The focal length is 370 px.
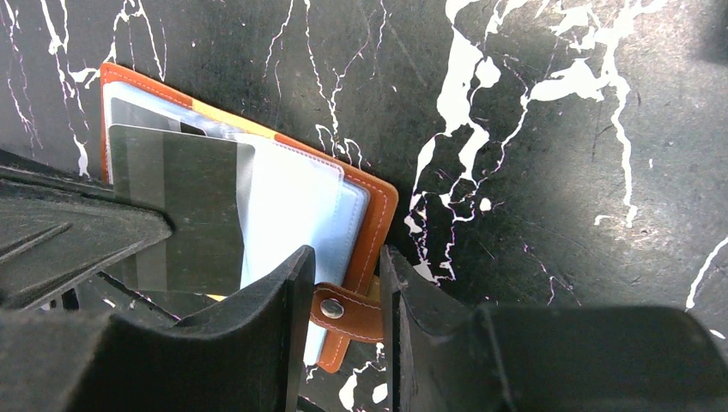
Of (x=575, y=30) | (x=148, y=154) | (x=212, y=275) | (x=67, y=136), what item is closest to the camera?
(x=575, y=30)

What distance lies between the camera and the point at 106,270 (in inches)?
9.55

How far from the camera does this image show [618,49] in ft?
0.330

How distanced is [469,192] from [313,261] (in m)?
0.066

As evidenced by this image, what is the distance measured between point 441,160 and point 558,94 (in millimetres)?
41

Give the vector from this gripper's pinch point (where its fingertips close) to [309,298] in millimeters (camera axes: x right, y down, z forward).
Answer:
(-13, 16, -6)

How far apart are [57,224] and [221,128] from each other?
0.072 meters

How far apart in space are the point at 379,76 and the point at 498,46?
39 millimetres

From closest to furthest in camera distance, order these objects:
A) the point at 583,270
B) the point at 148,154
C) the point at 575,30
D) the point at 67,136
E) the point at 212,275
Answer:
the point at 575,30 < the point at 583,270 < the point at 148,154 < the point at 212,275 < the point at 67,136

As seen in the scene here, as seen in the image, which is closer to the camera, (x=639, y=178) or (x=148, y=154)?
(x=639, y=178)

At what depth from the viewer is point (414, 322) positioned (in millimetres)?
71

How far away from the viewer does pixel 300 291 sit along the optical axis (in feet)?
0.390

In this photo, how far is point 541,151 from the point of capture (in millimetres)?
117

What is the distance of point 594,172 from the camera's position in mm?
113

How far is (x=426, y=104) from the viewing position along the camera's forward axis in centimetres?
12.6

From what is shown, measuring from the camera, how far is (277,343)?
9.0cm

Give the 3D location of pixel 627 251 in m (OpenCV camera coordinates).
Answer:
(0.083, 0.013, 0.117)

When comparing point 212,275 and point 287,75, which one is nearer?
point 287,75

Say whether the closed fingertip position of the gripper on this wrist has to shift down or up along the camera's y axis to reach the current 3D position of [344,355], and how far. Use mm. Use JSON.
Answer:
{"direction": "down", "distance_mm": 54}

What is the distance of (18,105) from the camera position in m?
0.223

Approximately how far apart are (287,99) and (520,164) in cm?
9.1

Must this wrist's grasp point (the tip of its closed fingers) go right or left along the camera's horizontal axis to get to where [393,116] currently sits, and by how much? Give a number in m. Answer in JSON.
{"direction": "right", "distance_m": 0.018}

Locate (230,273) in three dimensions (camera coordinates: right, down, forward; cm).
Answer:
(-6.3, 3.0, 17.5)

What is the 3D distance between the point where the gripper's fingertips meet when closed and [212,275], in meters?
0.071

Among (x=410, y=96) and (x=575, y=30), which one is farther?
(x=410, y=96)

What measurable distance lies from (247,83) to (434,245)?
0.327ft

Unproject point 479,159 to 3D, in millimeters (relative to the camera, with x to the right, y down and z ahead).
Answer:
(39, -17, 125)
